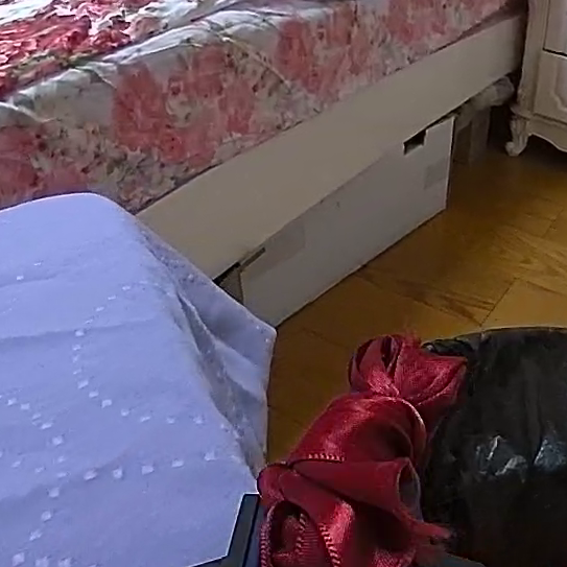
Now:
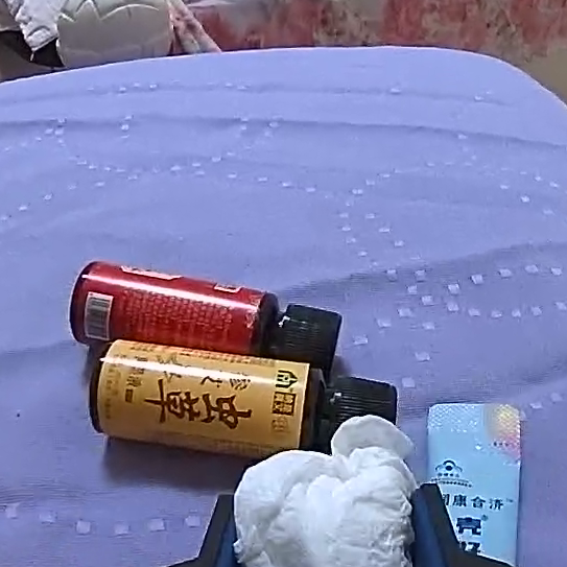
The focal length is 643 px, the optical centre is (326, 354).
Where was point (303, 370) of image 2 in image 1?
out of view
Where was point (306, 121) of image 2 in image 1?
out of view
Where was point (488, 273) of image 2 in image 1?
out of view
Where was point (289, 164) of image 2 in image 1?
out of view
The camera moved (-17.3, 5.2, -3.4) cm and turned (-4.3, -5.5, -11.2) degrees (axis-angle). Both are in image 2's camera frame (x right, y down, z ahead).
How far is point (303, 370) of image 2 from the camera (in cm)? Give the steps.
Match in image 1: out of view, so can't triangulate
Estimated depth ≈ 14.5 cm
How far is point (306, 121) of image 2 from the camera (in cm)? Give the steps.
Match in image 1: out of view, so can't triangulate
Estimated depth ≈ 26.4 cm
